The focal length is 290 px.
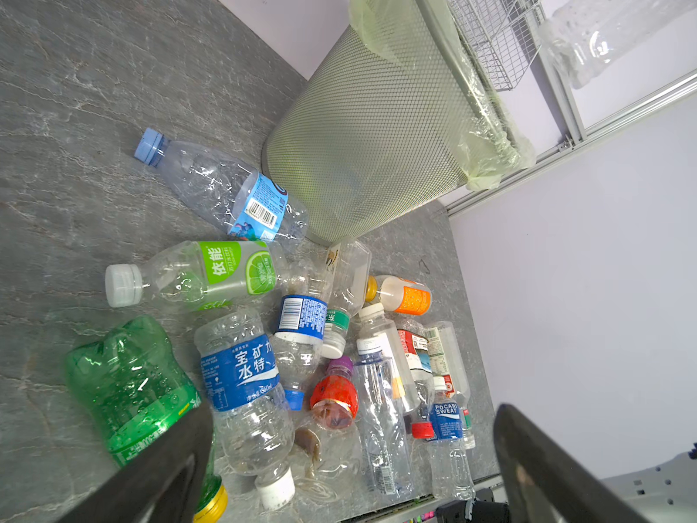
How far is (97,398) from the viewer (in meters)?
0.192

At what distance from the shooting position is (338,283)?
40.1cm

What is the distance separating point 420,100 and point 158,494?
0.304 meters

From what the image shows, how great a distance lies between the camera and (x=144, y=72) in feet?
1.155

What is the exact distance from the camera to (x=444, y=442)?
470mm

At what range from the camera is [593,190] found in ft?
2.570

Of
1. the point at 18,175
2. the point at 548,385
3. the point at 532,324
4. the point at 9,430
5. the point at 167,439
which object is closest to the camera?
the point at 167,439

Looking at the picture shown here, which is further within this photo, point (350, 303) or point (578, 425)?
point (578, 425)

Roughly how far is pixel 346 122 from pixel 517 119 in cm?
66.5

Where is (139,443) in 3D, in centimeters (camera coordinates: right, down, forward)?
(-14.1, 11.4, 19.8)

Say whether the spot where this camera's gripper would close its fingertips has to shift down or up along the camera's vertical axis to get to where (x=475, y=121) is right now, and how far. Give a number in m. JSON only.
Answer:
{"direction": "up", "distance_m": 0.169}

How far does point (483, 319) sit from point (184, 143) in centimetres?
83.5

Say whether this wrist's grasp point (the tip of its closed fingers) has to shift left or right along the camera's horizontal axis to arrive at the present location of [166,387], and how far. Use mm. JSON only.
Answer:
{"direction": "left", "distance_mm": 132}

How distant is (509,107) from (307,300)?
73.5 cm

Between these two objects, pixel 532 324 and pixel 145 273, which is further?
pixel 532 324

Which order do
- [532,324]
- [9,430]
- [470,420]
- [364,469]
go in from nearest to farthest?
[9,430], [364,469], [470,420], [532,324]

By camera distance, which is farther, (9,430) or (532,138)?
(532,138)

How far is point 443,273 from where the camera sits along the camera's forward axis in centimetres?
80.5

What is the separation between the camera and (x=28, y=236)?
229 mm

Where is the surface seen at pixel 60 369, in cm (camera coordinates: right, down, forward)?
(-21.6, 7.6, 21.8)

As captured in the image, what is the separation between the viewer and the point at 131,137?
0.313 meters

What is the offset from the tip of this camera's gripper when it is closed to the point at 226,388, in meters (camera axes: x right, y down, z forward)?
(-0.102, 0.051, 0.156)

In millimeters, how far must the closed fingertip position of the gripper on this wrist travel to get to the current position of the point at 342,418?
257

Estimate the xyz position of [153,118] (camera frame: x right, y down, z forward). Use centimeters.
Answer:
(-22.9, -15.7, 33.9)

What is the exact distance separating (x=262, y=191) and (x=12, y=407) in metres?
0.256

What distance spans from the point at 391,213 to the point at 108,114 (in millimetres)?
340

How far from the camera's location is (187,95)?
1.265 feet
